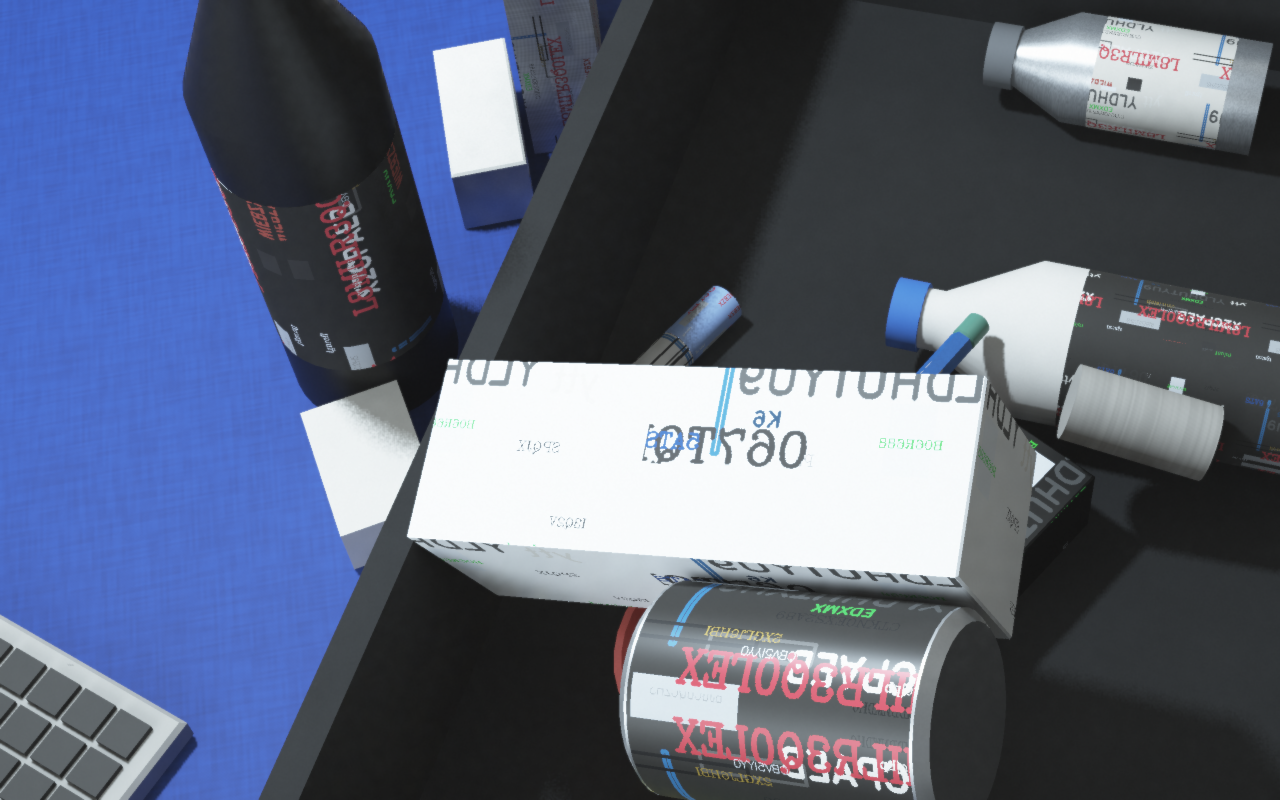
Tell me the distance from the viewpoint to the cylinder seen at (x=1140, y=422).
Around 0.804 m.
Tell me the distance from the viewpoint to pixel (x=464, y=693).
Around 0.845 m.
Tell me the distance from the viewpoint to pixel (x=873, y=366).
Around 0.917 m.
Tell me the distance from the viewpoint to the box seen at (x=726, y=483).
Around 0.700 m.
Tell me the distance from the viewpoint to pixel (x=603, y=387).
Around 0.734 m.
